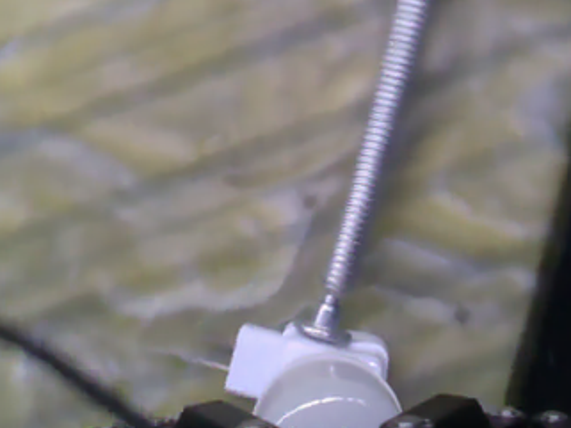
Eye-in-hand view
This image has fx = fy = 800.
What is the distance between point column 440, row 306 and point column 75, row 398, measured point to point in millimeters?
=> Around 164 mm
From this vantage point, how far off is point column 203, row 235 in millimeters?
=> Around 355 mm
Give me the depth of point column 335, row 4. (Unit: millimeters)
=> Around 345 mm
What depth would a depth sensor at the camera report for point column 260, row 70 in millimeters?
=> Around 350 mm
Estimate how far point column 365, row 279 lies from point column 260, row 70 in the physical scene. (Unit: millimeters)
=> Around 102 mm
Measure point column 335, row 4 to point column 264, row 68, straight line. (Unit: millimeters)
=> Around 42 mm
